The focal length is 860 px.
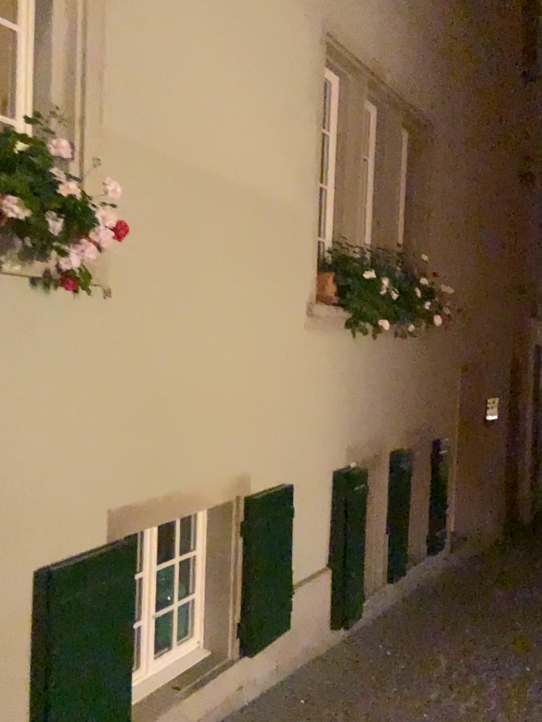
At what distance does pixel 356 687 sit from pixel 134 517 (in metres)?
1.89

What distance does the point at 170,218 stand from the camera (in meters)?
3.77

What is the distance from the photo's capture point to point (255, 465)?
4.64 m

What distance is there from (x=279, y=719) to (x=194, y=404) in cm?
161

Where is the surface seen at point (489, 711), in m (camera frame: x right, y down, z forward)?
(1.13, 1.81, 4.51)

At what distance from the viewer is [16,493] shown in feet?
9.54

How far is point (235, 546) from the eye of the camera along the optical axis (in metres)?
4.56

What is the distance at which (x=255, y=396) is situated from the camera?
4.59m

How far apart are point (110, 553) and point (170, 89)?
1.97 m

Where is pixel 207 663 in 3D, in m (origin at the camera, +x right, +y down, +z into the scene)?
(-0.33, 1.56, 4.45)

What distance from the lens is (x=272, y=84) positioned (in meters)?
4.61

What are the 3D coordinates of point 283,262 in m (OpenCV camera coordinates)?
(0.07, -0.55, 4.83)

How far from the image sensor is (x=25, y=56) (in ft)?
10.2

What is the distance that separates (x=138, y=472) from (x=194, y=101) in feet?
5.55

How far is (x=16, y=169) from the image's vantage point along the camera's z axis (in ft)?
8.26

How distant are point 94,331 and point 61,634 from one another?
1.11 metres

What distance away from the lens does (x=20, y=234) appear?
2.65 m
